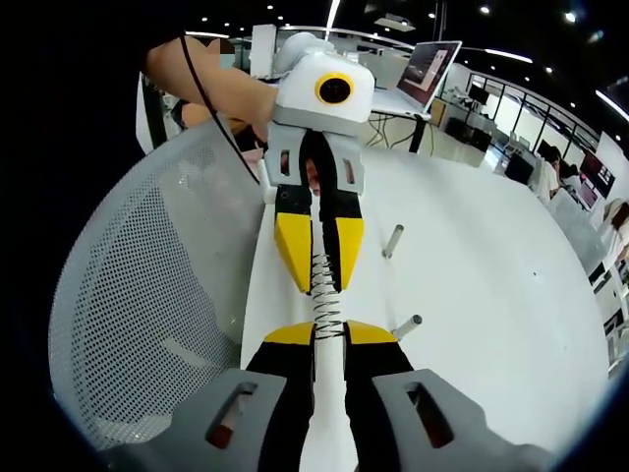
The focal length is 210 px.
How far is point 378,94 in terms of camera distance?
1.796 ft

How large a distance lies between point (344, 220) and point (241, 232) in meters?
0.204

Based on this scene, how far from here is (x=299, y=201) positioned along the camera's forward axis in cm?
13.1

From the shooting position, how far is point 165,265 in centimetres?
16.3

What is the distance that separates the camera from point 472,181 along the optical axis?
0.548m

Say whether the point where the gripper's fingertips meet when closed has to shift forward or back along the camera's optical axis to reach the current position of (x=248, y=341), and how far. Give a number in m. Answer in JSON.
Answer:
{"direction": "forward", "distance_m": 0.069}

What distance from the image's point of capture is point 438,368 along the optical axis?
182 mm

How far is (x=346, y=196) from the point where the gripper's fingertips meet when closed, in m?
0.091

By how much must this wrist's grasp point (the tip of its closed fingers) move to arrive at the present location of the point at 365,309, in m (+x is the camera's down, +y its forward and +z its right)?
(0.031, 0.112, 0.047)

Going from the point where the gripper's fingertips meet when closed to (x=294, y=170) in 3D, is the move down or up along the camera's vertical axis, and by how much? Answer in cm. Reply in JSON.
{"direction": "up", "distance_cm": 10.5}

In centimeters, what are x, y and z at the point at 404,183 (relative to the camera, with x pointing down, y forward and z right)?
(-11.8, 45.9, 19.3)

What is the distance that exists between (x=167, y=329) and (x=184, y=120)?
35.63 inches

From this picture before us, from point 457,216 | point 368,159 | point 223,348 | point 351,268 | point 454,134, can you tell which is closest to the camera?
point 351,268

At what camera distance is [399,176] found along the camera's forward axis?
47.9 centimetres

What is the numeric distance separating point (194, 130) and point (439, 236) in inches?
16.88

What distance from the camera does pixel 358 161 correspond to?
16.2cm

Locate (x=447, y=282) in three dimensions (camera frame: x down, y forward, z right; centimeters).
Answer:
(7.6, 27.3, 19.1)

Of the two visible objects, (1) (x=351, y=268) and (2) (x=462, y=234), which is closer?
(1) (x=351, y=268)

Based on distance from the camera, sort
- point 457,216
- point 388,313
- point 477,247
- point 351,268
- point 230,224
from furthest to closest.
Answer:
point 457,216, point 477,247, point 230,224, point 388,313, point 351,268

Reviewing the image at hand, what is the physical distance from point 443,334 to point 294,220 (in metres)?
0.240

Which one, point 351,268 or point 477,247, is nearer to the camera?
point 351,268

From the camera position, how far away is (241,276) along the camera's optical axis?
0.881 feet

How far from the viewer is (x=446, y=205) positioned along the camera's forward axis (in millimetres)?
421

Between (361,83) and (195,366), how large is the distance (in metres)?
0.293

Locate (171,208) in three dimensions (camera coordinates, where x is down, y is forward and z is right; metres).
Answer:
(-0.026, 0.180, -0.163)

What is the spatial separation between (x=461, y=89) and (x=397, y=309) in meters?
6.007
